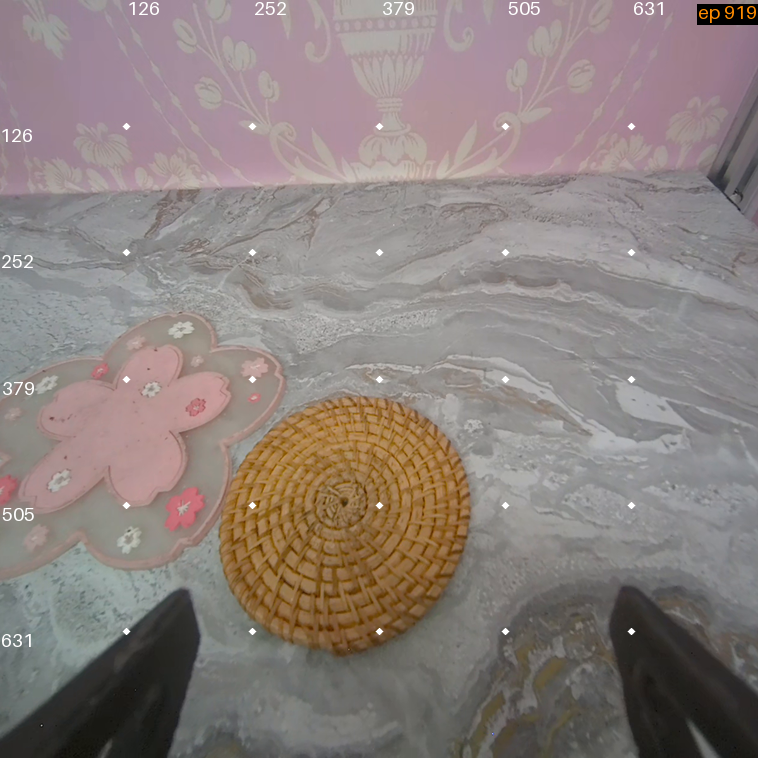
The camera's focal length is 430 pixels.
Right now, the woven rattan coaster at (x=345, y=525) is 88 millimetres from the gripper tips.
